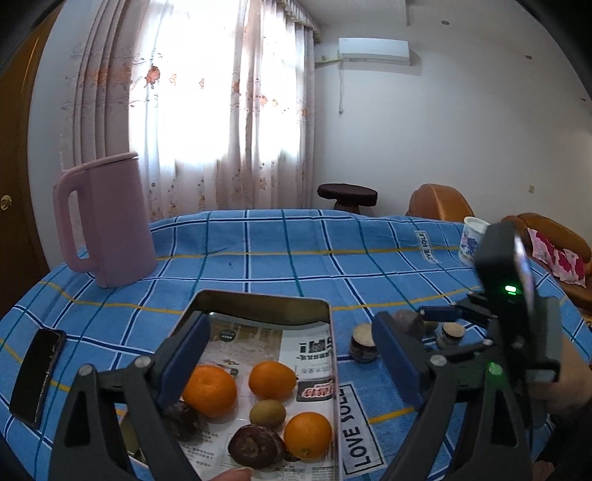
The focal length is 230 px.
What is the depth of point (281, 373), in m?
0.169
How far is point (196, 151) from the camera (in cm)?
108.8
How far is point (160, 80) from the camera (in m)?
0.691
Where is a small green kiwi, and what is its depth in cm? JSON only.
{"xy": [267, 413], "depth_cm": 14.0}
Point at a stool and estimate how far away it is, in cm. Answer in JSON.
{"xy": [348, 194], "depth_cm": 201.4}
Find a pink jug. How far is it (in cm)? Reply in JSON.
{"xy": [107, 218], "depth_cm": 26.5}
